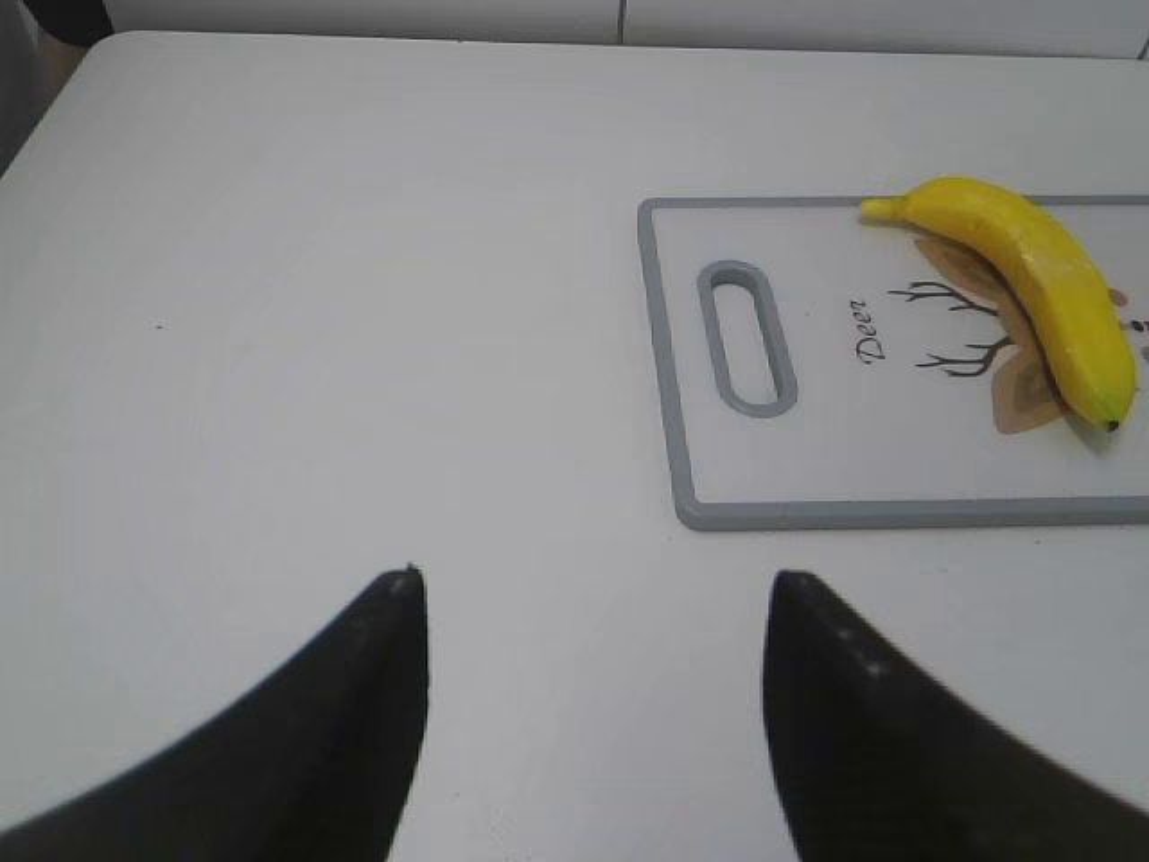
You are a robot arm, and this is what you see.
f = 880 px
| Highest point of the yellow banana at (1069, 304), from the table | 38mm |
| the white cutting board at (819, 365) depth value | 453mm |
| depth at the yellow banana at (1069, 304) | 441mm |
